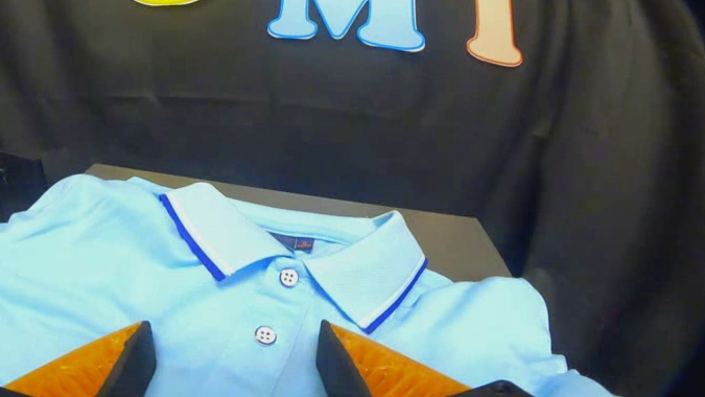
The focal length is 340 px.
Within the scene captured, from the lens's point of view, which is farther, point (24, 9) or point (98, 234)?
point (24, 9)

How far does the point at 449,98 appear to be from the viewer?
77.3cm

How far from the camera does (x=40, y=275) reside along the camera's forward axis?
119 mm

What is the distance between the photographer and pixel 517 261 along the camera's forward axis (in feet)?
2.824

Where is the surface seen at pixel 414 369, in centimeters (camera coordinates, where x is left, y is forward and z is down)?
(-2.7, 11.0, 7.0)

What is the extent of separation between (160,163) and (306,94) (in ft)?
1.452

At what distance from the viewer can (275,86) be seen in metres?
0.746

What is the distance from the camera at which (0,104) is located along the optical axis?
0.517 meters

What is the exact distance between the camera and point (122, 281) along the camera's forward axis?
0.141 metres

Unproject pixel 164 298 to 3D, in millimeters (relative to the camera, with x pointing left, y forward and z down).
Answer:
(88, 142, 57)

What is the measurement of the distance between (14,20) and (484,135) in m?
1.289

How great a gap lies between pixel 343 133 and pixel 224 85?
315 mm

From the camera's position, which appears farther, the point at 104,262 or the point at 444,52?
the point at 444,52

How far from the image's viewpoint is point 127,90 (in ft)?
2.243

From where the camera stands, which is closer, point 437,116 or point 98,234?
point 98,234

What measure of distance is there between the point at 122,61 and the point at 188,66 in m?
0.180

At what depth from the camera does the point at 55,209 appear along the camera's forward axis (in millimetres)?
157
